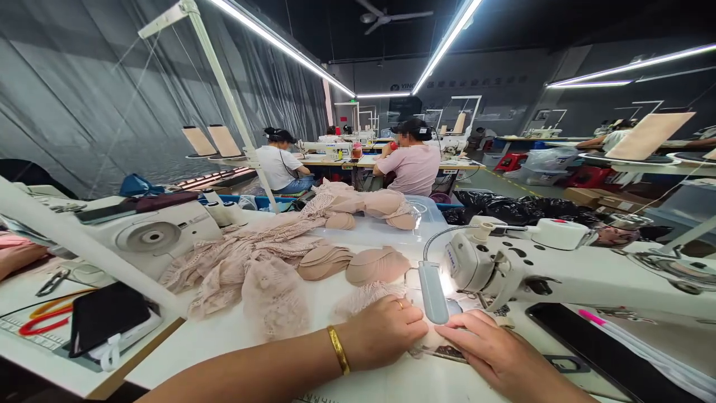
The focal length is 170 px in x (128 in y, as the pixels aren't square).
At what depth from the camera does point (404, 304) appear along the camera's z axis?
285mm

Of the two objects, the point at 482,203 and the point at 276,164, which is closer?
the point at 482,203

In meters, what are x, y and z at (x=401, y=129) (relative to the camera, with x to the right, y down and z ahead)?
(0.282, -0.604, 1.102)

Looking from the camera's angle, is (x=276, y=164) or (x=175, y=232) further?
(x=276, y=164)

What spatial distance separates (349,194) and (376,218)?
0.145 meters

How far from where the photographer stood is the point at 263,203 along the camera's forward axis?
2.967ft

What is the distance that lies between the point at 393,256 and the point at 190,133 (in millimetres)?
759

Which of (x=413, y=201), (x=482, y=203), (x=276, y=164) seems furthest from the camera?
(x=276, y=164)

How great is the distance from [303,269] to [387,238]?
25.1 centimetres

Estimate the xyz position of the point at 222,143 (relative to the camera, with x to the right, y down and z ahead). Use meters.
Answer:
(-0.388, -0.220, 0.496)

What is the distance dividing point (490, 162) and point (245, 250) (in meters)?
4.927

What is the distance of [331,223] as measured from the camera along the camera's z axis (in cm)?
55.3

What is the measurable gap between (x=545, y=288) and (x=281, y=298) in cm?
39.7

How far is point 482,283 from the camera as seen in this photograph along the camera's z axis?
0.209 m

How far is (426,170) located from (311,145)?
46.89 inches

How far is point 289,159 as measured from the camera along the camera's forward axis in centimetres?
133.7

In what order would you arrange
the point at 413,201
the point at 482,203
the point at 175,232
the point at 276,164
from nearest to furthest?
the point at 175,232
the point at 482,203
the point at 413,201
the point at 276,164

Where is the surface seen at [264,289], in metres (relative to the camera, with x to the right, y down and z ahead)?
(-0.184, 0.232, 0.344)

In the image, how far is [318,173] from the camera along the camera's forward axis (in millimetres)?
1839

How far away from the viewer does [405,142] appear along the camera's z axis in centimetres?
113.5

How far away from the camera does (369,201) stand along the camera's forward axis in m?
0.596

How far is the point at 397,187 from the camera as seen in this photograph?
1.249m
